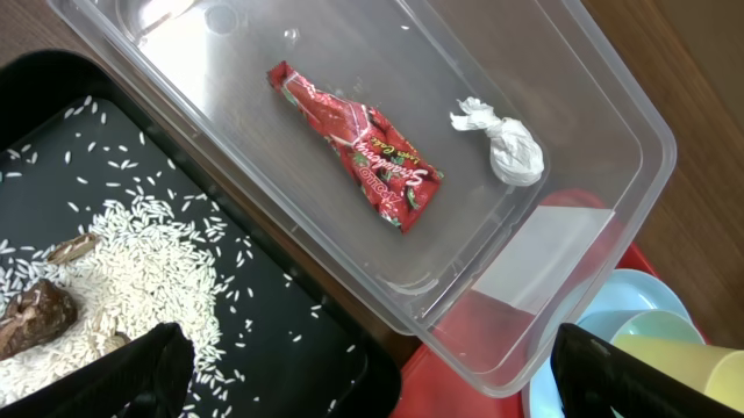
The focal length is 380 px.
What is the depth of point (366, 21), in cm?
27.5
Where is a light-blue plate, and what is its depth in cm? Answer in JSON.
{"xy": [631, 292], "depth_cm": 32.7}
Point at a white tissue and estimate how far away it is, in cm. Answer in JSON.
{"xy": [517, 166], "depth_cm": 27.3}
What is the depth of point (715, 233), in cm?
38.0
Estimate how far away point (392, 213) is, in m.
0.256
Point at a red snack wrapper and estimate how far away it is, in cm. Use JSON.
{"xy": [396, 178], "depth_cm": 26.0}
